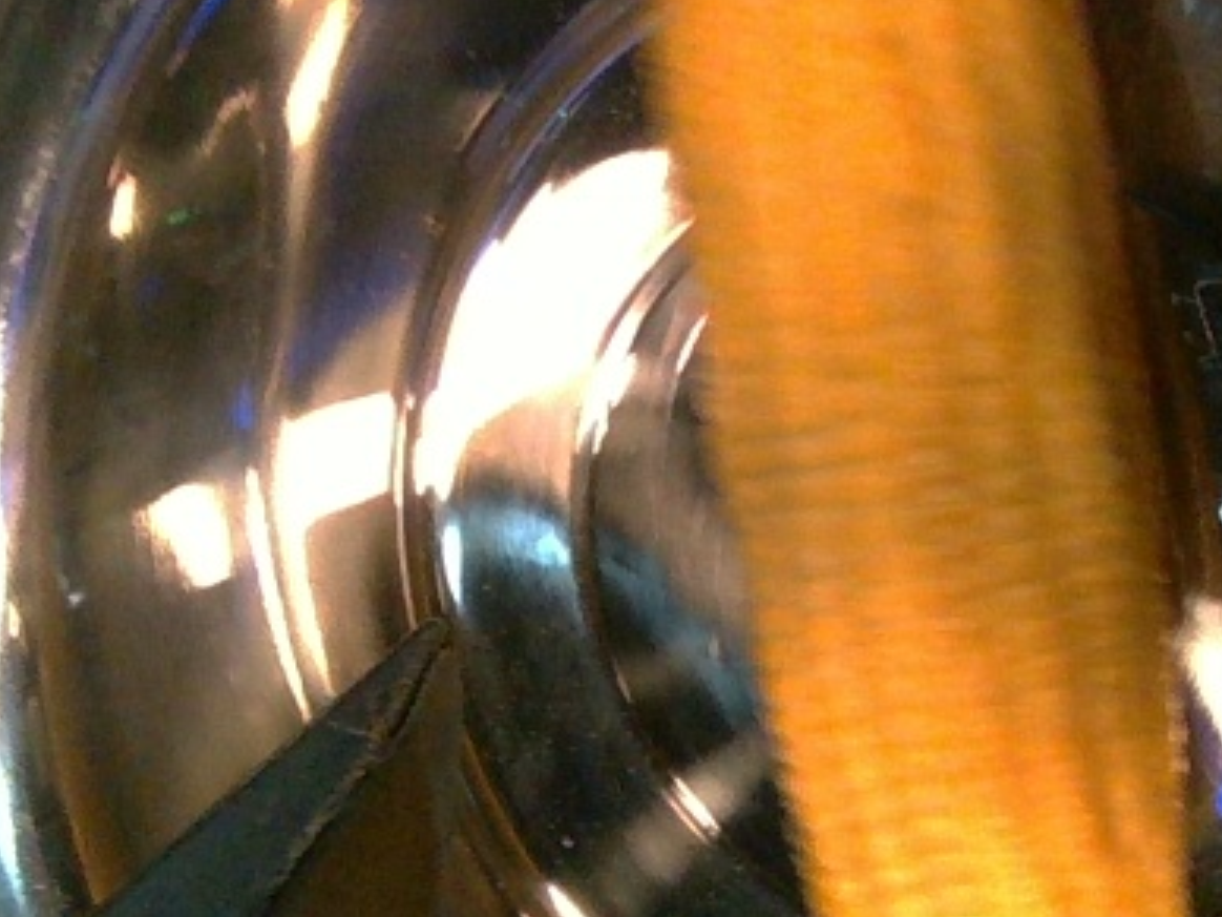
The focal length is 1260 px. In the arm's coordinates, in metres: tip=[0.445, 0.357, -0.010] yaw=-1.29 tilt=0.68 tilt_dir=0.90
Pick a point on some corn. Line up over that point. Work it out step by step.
Corn: at (870, 55)
Where the gripper would land: (958, 626)
Gap right in the image ≈ -0.007 m
Gap up in the image ≈ 0.054 m
Image right, in the arm's axes = (cos(yaw), sin(yaw)) = (cos(-1.29), sin(-1.29)) = (0.277, -0.961)
Image up, in the arm's axes = (-sin(yaw), cos(yaw)) = (0.961, 0.277)
Move = gap right × image right + gap up × image up = -0.007 × (0.277, -0.961) + 0.054 × (0.961, 0.277) = (0.050, 0.022) m
Target = tip + move = (0.445, 0.357) + (0.050, 0.022) = (0.495, 0.379) m
Length of the move = √(0.050² + 0.022²) = 0.055 m
Lined up before moving (within 0.02 m)? 0.055 ≥ 0.02, so no
